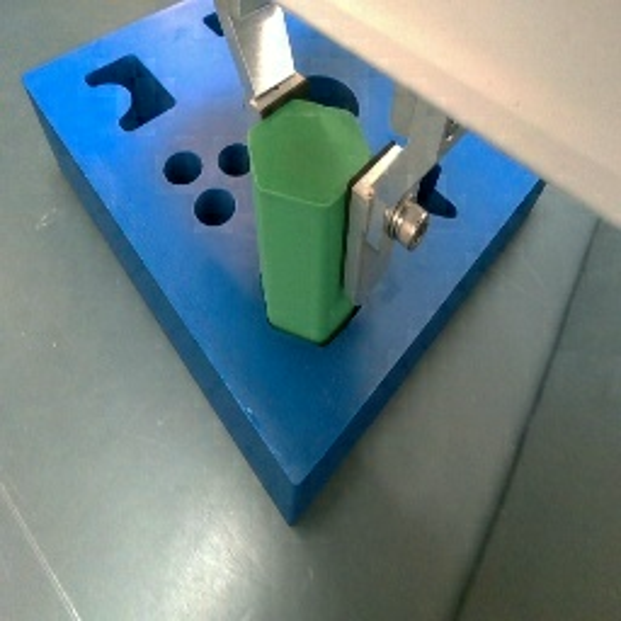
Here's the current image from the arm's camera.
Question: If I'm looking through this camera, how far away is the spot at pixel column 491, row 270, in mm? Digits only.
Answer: 235

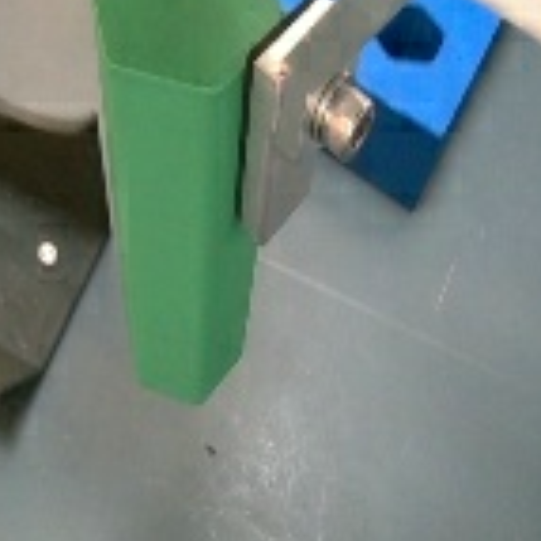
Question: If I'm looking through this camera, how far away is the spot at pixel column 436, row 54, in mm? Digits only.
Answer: 367

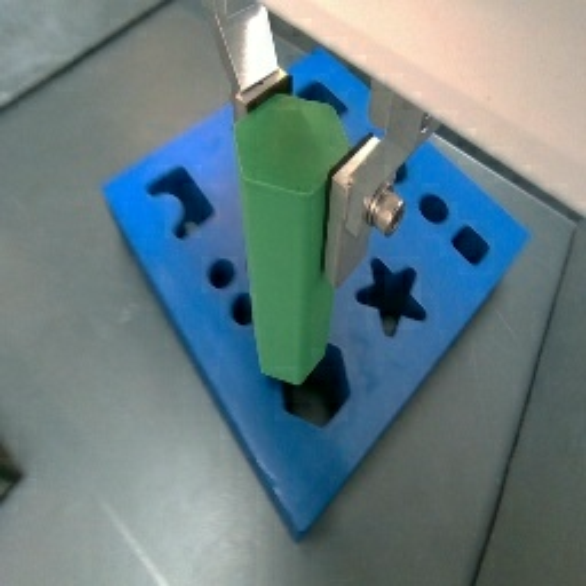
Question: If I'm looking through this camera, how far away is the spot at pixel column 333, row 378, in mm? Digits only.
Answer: 241

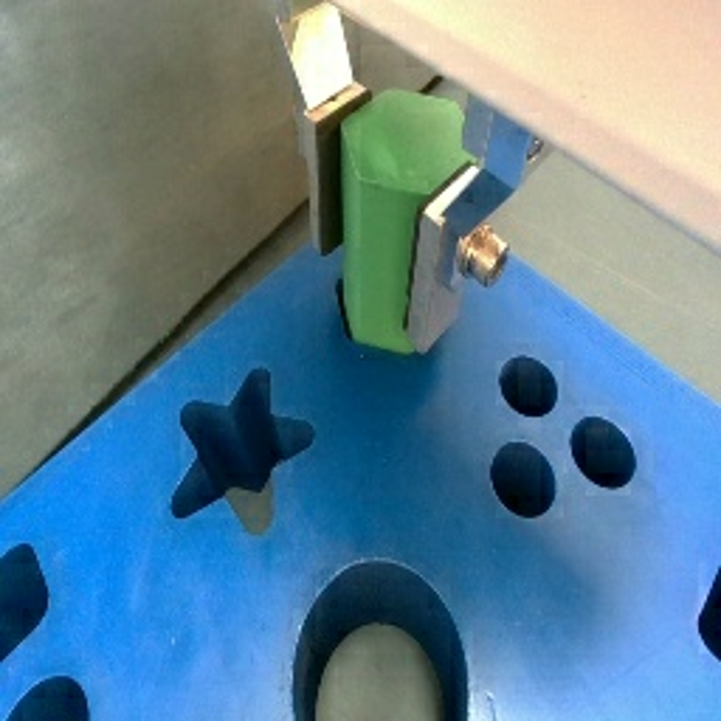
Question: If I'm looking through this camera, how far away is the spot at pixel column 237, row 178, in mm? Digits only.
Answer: 249

